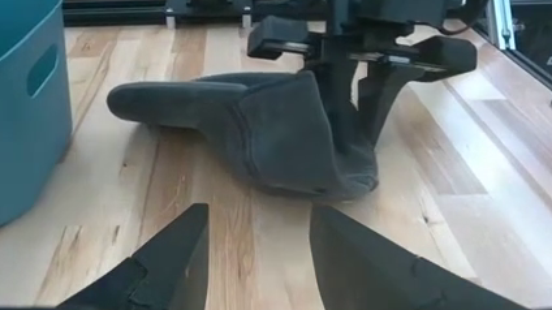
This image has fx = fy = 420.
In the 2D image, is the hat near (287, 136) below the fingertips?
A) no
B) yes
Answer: A
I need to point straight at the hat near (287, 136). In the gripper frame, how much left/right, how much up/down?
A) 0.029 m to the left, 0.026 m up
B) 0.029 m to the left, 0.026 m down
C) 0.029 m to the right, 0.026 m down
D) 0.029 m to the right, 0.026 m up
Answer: C
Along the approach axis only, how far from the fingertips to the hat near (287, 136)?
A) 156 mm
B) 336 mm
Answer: A
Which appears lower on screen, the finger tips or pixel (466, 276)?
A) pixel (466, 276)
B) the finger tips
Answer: A
